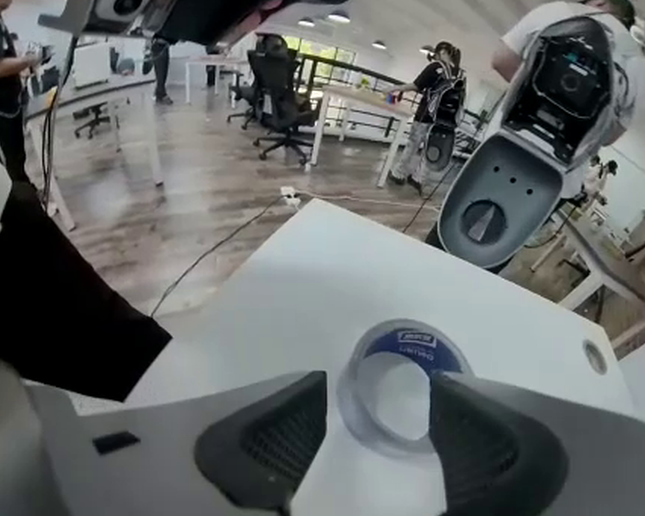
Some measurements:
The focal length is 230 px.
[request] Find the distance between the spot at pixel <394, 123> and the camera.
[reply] 312.6 centimetres.
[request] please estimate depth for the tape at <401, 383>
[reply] 16.3 centimetres.
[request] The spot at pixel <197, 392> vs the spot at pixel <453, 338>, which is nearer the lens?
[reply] The spot at pixel <197, 392>.
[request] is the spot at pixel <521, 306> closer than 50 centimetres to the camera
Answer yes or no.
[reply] Yes.
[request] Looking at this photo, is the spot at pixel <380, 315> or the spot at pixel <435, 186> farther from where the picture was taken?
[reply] The spot at pixel <435, 186>.
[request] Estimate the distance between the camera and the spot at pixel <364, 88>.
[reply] 202.0 centimetres.
